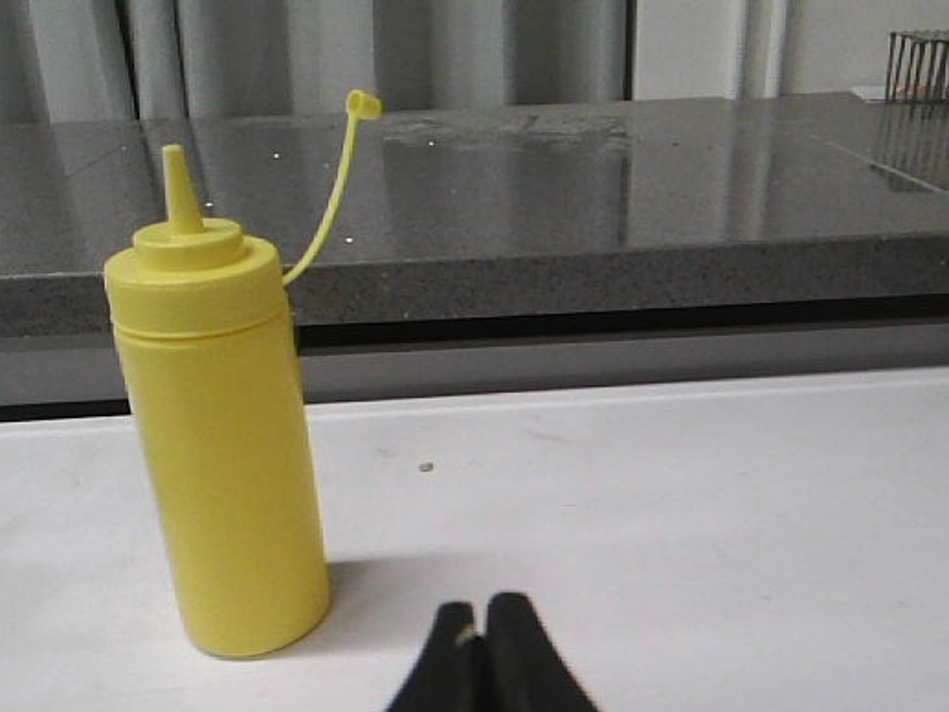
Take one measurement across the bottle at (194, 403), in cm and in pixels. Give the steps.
Actual span ≈ 5.9 cm
Opposite edges: (135, 415), (299, 383)
Span in pixels = √((299 - 135)² + (415 - 383)²) = 167 px
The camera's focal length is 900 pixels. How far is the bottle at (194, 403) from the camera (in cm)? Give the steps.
Distance = focal length · actual span / span in pixels = 900 · 5.9 / 167 = 31.8 cm
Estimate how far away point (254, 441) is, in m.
0.337
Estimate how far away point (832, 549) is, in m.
0.440
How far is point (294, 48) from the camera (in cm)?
111.5
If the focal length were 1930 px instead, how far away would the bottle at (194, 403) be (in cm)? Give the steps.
Distance = focal length · actual span / span in pixels = 1930 · 5.9 / 167 = 68.2 cm
